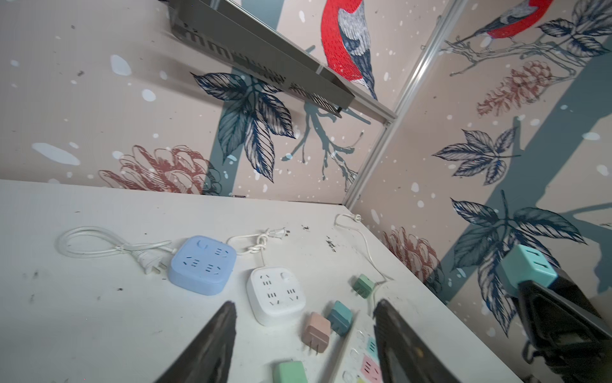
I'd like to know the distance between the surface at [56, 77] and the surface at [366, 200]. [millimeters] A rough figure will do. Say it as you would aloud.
nine hundred sixty-seven millimetres
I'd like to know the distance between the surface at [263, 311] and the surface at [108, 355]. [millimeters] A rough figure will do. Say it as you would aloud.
one hundred ninety-three millimetres
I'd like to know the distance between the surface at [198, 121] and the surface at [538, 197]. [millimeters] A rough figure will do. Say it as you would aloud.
eight hundred ninety-eight millimetres
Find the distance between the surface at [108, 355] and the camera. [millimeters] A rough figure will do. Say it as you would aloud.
two hundred fifty-four millimetres
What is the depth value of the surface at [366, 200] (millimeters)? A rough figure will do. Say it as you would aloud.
nine hundred eighty millimetres
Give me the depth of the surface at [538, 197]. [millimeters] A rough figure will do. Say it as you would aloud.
five hundred sixty-three millimetres
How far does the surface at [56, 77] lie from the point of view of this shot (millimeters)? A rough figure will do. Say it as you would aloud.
three hundred seventy-three millimetres
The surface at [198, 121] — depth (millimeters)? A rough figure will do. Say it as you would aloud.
five hundred thirty-four millimetres
